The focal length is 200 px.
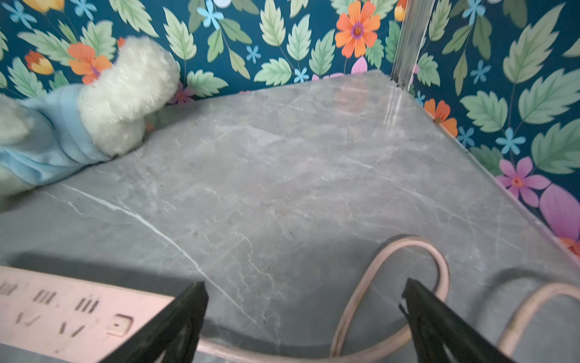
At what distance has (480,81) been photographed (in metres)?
0.296

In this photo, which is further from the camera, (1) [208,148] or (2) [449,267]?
(1) [208,148]

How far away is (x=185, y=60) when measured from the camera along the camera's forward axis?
1.218 feet

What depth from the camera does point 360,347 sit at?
0.148m

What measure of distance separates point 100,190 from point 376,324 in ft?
1.164

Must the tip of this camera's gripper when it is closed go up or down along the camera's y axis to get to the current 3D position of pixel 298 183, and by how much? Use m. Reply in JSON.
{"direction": "up", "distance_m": 0.043}

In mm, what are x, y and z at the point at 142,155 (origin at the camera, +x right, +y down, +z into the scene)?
(-240, -30, 311)

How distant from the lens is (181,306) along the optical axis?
0.254 feet

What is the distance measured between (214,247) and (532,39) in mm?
415

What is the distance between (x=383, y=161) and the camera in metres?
0.263

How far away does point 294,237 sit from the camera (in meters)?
0.207

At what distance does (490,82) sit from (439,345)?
348mm

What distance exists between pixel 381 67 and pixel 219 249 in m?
0.442

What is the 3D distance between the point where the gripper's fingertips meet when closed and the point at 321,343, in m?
0.088

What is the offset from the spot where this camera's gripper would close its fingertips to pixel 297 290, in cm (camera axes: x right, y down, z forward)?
(-0.2, 4.1, 8.0)

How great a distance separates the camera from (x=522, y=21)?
239mm

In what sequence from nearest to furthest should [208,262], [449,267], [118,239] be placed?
1. [449,267]
2. [208,262]
3. [118,239]

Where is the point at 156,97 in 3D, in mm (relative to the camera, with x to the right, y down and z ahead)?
(-184, -95, 261)

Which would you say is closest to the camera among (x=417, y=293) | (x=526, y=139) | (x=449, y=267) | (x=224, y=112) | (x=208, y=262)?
(x=417, y=293)

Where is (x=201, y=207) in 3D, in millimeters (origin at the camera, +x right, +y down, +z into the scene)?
(-115, 33, 241)

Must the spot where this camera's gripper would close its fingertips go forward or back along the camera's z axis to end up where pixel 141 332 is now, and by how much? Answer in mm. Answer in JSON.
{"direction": "back", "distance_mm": 32}

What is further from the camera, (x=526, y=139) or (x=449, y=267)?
(x=526, y=139)

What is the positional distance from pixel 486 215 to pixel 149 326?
0.904 ft

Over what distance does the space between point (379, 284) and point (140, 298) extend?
0.190 metres

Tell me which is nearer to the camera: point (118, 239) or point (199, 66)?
point (118, 239)

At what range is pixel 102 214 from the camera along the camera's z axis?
9.68 inches

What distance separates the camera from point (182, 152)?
30.9 cm
